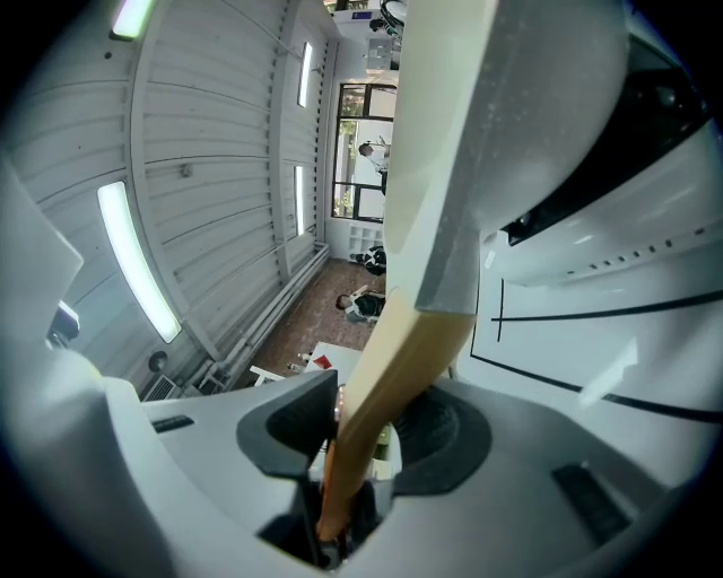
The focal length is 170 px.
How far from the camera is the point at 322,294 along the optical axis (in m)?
3.435

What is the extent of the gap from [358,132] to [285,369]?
4.687 m

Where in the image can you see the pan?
(498,136)

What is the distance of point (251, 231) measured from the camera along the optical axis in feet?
7.123

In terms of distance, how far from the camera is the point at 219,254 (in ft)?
5.573

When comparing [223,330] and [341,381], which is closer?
[341,381]

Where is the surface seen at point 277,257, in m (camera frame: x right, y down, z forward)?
(-1.569, -0.542, 2.969)

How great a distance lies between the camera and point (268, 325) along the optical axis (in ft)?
7.842

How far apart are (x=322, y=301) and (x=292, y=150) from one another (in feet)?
9.503

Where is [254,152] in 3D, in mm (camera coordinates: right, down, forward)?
(-1449, -1826, 1731)

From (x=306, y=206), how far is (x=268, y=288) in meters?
2.059

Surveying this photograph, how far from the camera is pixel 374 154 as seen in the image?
2396 millimetres

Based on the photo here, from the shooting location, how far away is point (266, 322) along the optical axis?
7.803 ft

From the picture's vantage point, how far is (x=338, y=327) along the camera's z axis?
9.125 ft

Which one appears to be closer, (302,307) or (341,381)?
(341,381)

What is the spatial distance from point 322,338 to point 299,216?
2.110 metres

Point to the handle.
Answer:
[383,383]

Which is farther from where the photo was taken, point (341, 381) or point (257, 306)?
point (257, 306)

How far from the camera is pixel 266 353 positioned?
7.285ft
